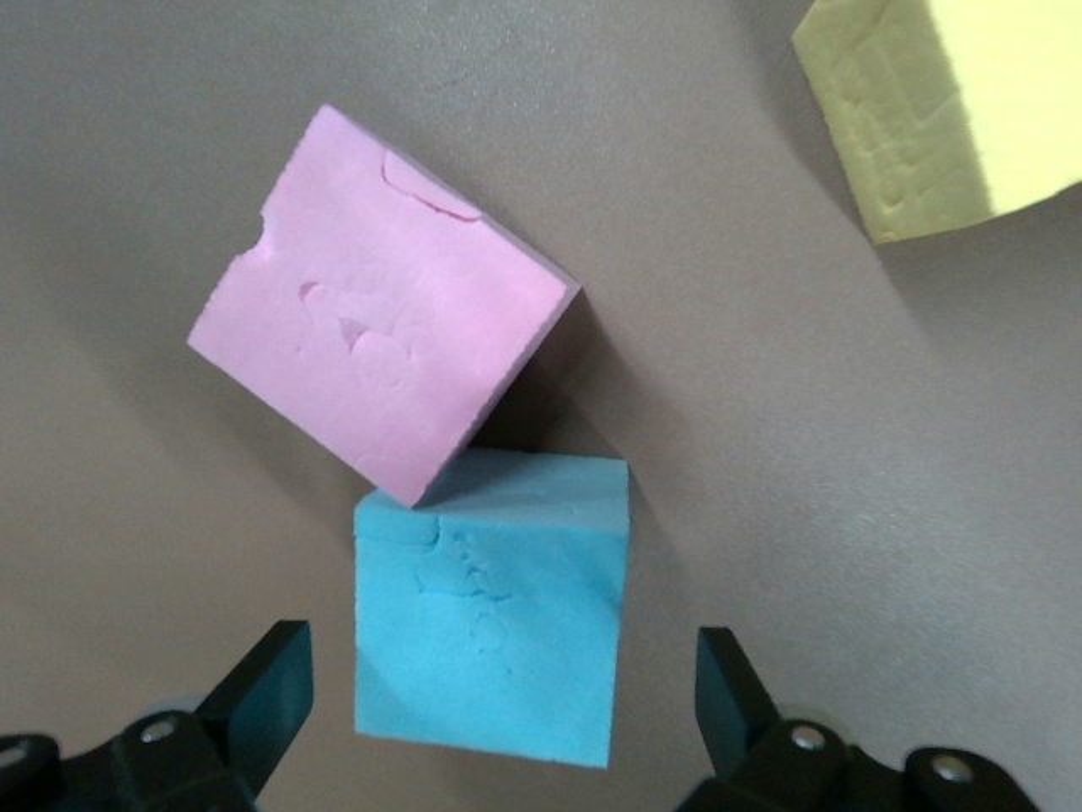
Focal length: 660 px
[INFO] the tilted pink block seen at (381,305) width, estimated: 61 mm.
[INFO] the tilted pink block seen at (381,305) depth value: 137 mm.
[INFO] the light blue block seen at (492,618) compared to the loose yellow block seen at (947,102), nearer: The loose yellow block.
